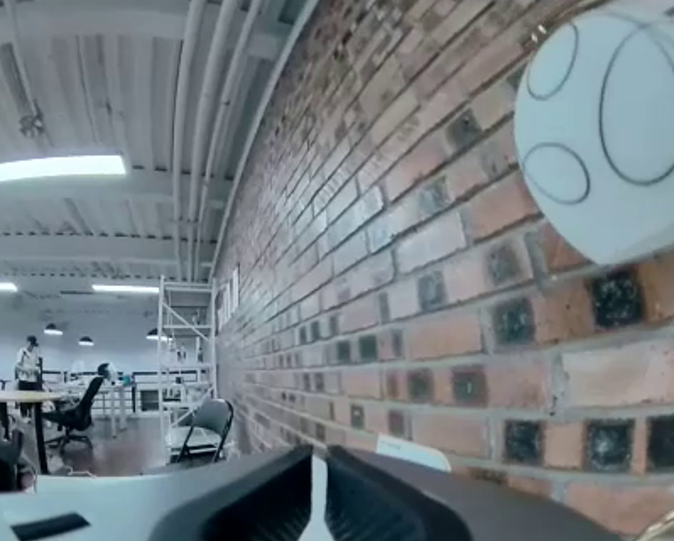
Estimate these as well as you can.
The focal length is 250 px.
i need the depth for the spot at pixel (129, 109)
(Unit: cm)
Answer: 155.1 cm
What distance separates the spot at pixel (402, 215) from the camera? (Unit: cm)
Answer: 38.7 cm
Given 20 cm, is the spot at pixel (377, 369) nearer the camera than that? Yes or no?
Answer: No
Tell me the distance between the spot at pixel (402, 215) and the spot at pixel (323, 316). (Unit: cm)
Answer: 29.1 cm
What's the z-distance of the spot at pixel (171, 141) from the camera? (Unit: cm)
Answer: 198.4 cm
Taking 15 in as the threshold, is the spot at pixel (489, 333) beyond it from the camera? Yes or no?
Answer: No
